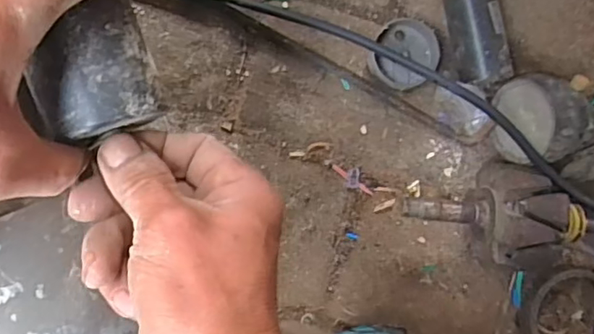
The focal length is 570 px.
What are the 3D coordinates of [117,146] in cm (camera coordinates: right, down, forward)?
(-8.1, -0.9, 25.7)

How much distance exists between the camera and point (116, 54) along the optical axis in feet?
0.80

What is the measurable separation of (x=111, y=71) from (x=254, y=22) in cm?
22.2

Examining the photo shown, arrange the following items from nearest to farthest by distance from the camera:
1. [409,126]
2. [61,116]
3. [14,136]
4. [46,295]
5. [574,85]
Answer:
[14,136] → [61,116] → [46,295] → [574,85] → [409,126]

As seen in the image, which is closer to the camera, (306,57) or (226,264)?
(226,264)

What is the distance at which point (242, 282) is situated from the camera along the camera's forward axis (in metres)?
0.22

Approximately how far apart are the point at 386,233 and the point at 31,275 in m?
0.28

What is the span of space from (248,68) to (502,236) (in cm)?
23.1

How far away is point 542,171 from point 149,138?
0.29 meters

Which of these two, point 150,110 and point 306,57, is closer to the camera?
point 150,110

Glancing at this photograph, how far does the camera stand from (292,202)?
456 mm

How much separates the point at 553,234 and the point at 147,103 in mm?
295

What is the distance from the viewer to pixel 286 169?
1.498ft

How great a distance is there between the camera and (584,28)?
48.0 cm

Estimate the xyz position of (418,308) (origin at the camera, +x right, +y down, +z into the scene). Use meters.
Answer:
(0.101, 0.118, 0.469)

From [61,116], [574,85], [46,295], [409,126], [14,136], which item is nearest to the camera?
[14,136]

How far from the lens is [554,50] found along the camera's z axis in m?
0.48

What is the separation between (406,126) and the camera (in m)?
0.46

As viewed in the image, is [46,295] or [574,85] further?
[574,85]

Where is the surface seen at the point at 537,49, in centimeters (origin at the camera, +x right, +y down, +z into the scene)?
(20.3, -9.9, 47.6)

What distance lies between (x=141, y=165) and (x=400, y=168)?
0.26 m

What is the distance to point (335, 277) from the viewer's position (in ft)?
1.52

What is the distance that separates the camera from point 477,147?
0.47m
